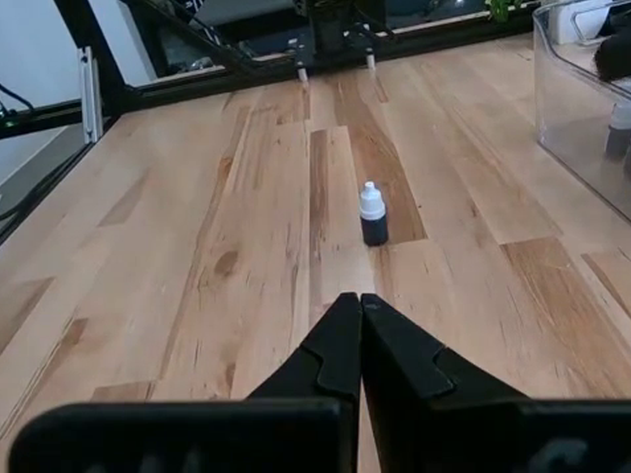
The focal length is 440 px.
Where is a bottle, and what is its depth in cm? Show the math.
Position in the image: (372, 206)
Opposite edges: (369, 181), (376, 244)
Apparent size = sqrt((376 - 369)**2 + (244 - 181)**2) = 63 px
True size ~ 4.7 cm
Depth = focal length * true size / apparent size = 440 * 4.7 / 63 = 32.8 cm
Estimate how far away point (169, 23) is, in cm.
70.6
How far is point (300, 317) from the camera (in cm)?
27.8
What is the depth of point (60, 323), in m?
0.318
